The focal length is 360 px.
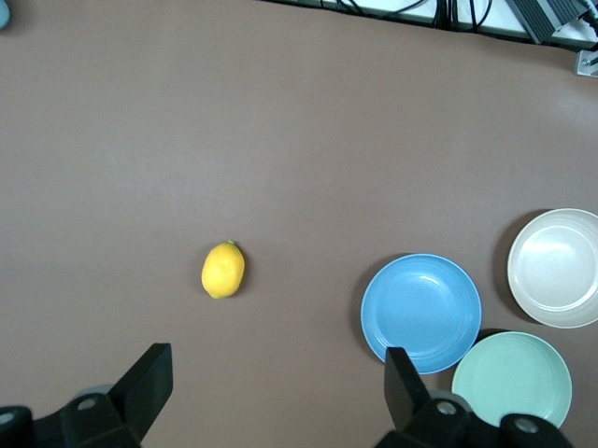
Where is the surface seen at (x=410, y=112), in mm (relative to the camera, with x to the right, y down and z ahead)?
(184, -195, 610)

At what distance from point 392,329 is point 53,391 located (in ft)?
1.906

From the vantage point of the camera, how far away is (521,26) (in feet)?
1.970

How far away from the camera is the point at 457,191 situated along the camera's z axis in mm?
611

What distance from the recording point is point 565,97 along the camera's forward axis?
0.613 meters

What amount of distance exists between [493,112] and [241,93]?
1.406ft

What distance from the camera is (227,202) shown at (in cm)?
60.8

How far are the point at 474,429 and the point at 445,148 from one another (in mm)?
578

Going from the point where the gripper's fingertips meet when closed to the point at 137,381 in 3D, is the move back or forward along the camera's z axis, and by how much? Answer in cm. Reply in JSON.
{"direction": "back", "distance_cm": 4.5}

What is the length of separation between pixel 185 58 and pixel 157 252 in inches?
12.99

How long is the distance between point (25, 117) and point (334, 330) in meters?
0.632

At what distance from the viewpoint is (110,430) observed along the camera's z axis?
0.288 feet

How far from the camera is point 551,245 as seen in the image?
23.91 inches

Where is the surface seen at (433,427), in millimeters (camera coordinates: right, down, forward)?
(35, 54, 96)

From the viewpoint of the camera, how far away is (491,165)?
61.1 centimetres

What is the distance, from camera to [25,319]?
0.605 meters

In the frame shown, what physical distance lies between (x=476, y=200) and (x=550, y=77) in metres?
0.245

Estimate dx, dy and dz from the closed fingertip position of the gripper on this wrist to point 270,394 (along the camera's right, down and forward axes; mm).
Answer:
(-43, 220, 446)

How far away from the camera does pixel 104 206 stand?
1.984ft

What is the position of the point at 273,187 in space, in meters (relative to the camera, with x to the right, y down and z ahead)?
(-0.048, -0.069, 0.608)

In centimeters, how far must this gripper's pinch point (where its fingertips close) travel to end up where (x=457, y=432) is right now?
8.7

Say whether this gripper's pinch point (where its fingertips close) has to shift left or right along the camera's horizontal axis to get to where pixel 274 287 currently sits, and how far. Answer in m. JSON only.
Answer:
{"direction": "left", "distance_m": 0.036}
